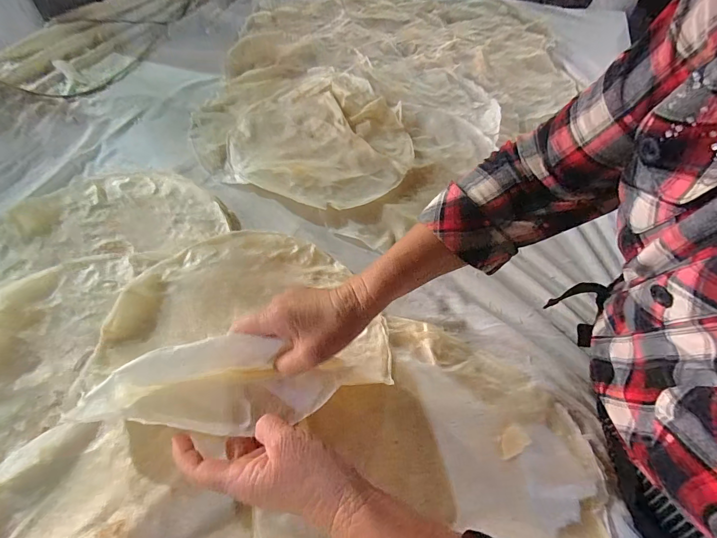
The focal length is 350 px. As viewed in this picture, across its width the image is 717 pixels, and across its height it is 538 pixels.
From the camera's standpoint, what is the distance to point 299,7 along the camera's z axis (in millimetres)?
983

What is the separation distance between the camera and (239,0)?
0.956 metres

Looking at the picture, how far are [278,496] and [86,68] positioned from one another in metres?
0.902

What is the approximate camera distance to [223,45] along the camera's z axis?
0.840 m

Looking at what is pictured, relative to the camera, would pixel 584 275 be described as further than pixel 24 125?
No

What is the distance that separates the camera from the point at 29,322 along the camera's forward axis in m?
0.430

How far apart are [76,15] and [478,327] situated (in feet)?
3.312

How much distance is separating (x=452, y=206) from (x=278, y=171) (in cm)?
35.6

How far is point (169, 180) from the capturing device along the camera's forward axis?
1.923 ft

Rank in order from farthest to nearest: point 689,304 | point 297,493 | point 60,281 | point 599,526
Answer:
point 60,281 → point 599,526 → point 297,493 → point 689,304

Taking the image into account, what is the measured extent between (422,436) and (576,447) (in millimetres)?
162

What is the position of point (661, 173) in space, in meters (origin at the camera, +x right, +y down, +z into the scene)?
(0.183, -0.058, 0.214)

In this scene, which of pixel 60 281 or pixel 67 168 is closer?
pixel 60 281

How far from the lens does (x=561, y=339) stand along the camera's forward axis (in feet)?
1.474

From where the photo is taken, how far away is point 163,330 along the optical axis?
1.441 feet

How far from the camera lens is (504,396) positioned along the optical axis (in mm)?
421

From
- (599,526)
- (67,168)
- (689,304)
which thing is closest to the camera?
(689,304)

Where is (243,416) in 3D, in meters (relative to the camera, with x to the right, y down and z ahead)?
(-0.103, 0.132, 0.317)

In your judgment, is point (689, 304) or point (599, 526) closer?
point (689, 304)

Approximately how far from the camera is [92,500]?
0.334 metres

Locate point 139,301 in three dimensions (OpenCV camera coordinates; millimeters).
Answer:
(-277, 41, 450)

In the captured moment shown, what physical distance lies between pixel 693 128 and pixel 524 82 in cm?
72.2

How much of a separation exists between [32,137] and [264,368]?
650 mm
